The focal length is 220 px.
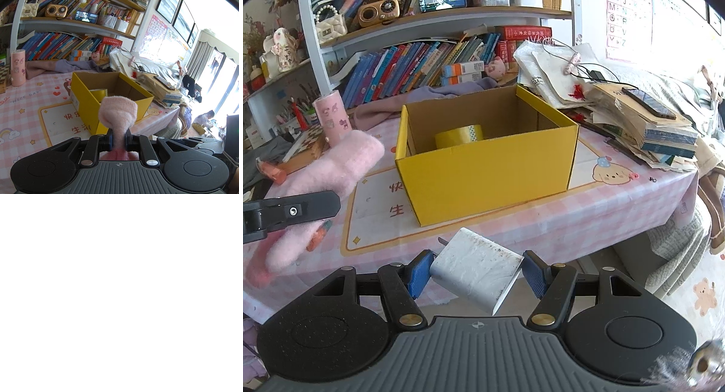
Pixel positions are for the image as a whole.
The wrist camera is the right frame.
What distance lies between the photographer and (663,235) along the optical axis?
541mm

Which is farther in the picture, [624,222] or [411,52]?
[411,52]

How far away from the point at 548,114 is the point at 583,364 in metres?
0.347

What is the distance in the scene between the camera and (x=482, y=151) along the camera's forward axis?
0.832 feet

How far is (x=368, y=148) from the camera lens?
140 millimetres

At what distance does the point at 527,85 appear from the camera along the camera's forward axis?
55.2 cm

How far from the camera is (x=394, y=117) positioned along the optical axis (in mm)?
646

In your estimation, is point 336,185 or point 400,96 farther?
point 400,96

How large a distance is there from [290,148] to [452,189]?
67.5 cm

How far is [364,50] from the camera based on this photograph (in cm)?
63.1

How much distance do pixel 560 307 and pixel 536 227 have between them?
0.253m

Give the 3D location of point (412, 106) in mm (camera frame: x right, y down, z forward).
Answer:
(-120, -179, 387)

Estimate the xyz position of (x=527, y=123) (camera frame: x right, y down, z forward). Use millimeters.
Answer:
(101, -151, 417)

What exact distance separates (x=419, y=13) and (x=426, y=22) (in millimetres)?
84

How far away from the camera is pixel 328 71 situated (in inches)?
23.19

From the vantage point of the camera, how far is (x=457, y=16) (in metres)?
0.599

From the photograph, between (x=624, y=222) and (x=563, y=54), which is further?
(x=563, y=54)

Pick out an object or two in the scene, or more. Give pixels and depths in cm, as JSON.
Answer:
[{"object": "box", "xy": [490, 177], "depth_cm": 28.3}, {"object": "chessboard", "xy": [307, 141], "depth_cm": 52.9}, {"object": "white plug charger", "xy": [474, 272], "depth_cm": 11.9}, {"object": "pink cylinder", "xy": [332, 117], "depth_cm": 49.1}, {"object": "pink checked tablecloth", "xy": [605, 207], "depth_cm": 32.3}, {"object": "phone", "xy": [646, 102], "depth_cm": 36.3}]
